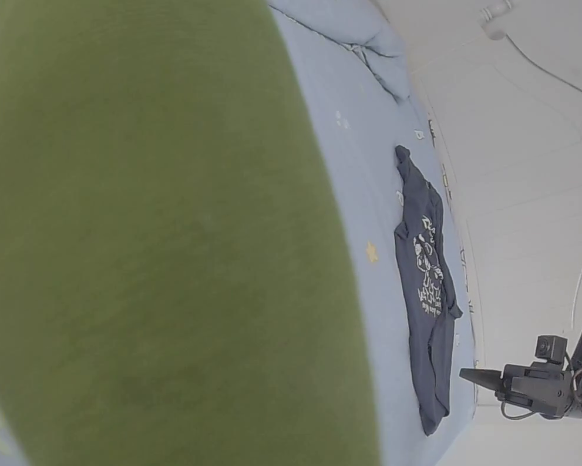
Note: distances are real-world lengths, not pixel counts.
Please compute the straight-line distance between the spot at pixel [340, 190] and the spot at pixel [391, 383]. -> 32.0 centimetres
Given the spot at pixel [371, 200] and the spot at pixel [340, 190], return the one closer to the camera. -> the spot at pixel [340, 190]
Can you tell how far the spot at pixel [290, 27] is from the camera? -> 53.7 centimetres
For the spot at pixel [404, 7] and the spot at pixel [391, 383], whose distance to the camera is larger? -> the spot at pixel [404, 7]
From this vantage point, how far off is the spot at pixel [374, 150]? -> 63.8 centimetres
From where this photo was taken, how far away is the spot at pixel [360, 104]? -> 66.0 centimetres
